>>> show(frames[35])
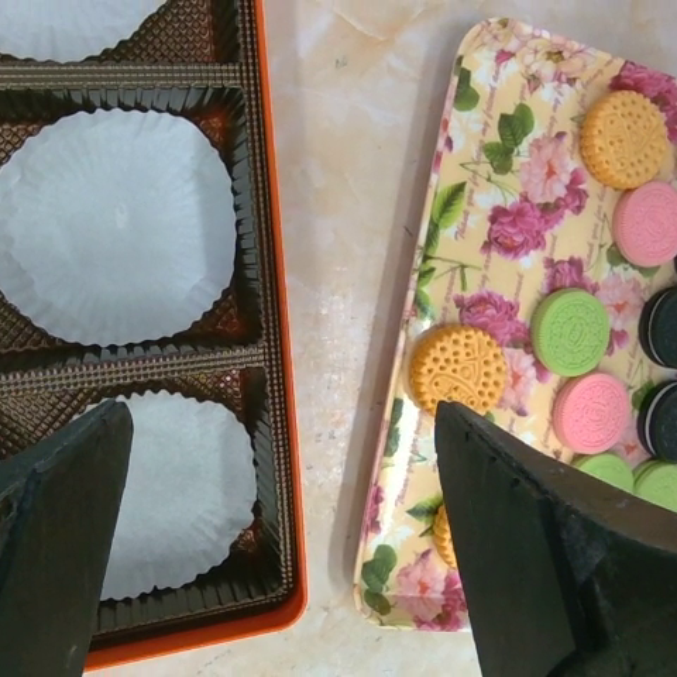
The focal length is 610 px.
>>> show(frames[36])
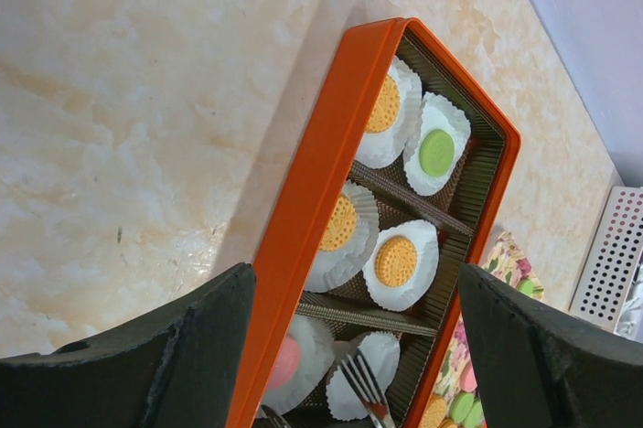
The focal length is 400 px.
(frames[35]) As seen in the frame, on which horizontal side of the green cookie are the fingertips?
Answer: left
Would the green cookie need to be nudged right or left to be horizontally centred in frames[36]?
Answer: left
